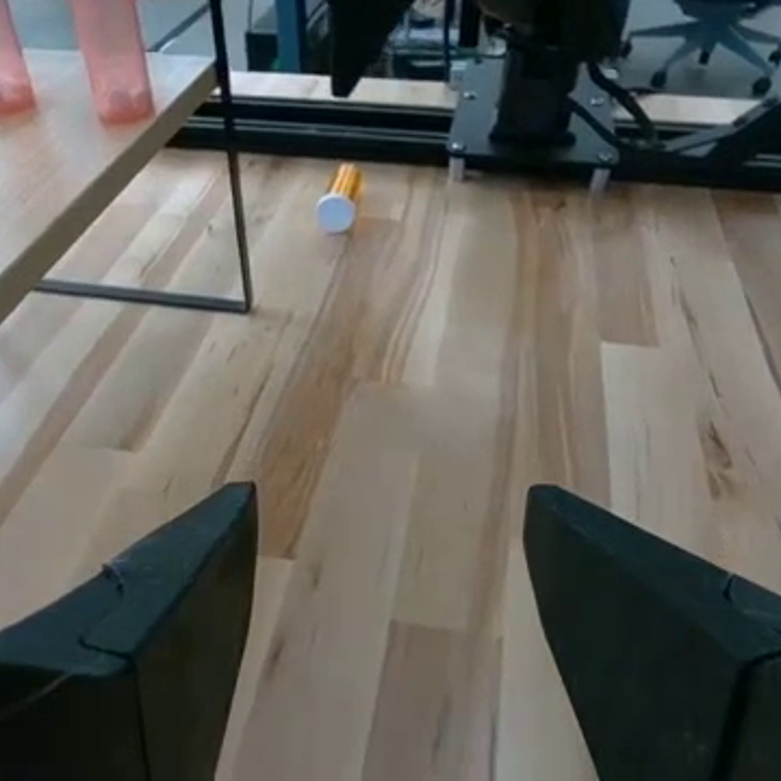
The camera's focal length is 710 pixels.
Q1. In an unaltered print of this photo, which half, right or left, should you tell a friend to check for the pink medicine bottle at pixel [1, 44]?
A1. left

Q2. If the image were rotated 180 degrees, which side of the pink medicine bottle at pixel [1, 44] would the white round cap at pixel [333, 205] be on, right or left?
A2. left

Q3. If the only one of the pink medicine bottle at pixel [1, 44] and the white round cap at pixel [333, 205] left unmoved is the one nearest the lens, is the pink medicine bottle at pixel [1, 44] left unmoved?
A3. yes

Q4. With depth measured from the camera, does `depth(the pink medicine bottle at pixel [1, 44]) > depth(the white round cap at pixel [333, 205])` hold?
A4. no

